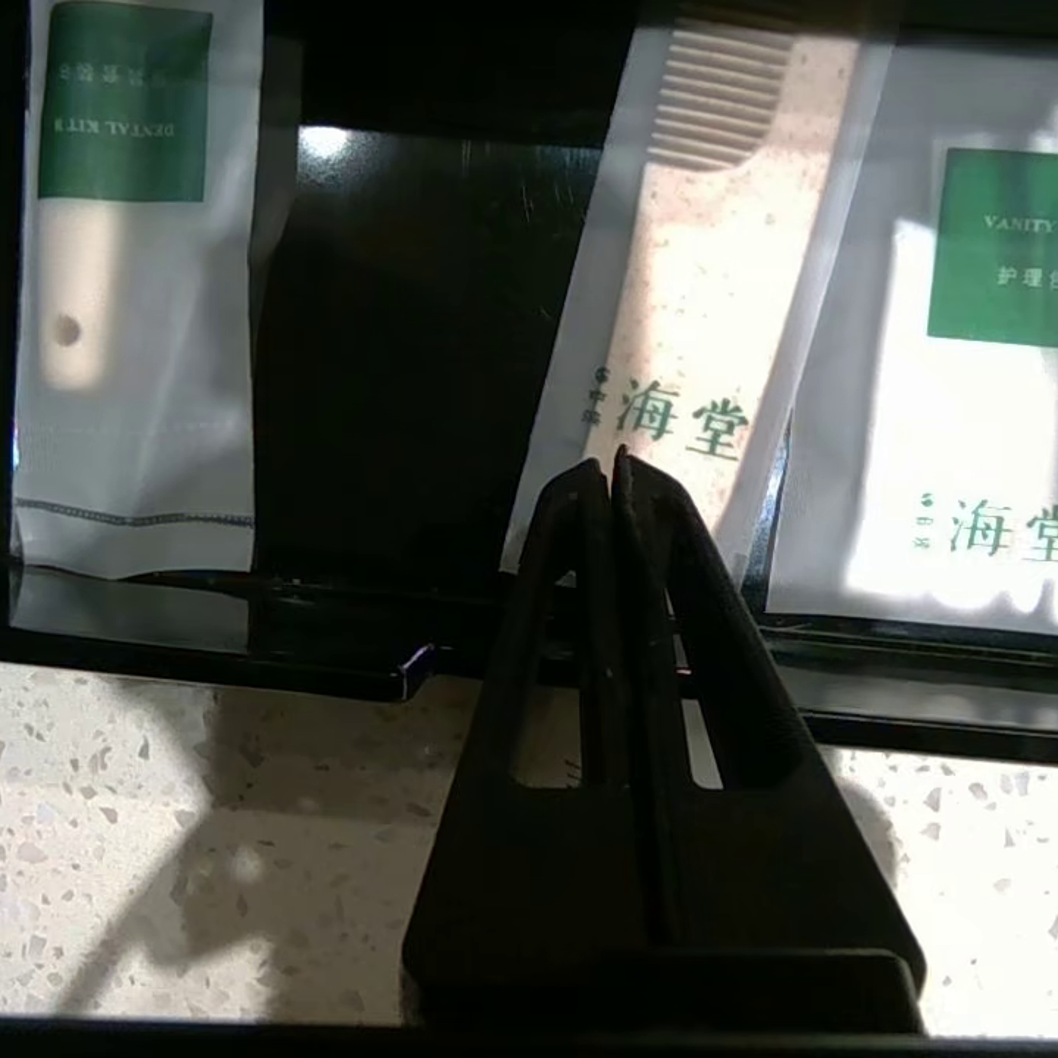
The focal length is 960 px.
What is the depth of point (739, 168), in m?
0.15
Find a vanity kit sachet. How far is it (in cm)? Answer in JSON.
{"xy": [1029, 368], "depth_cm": 14.7}
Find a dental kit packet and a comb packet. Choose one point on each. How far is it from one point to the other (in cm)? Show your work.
Dental kit packet: pixel (134, 293), depth ≈ 15.3 cm
Comb packet: pixel (685, 293), depth ≈ 15.0 cm
Offset in the image plane ≈ 8.8 cm
Depth offset = 15.3 - 15.0 = 0.3 cm
Straight-line distance = √(offset in the image plane² + depth offset²) = √(8.8² + 0.3²) = 8.8 cm
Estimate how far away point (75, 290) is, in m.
0.15
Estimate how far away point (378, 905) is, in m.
0.18
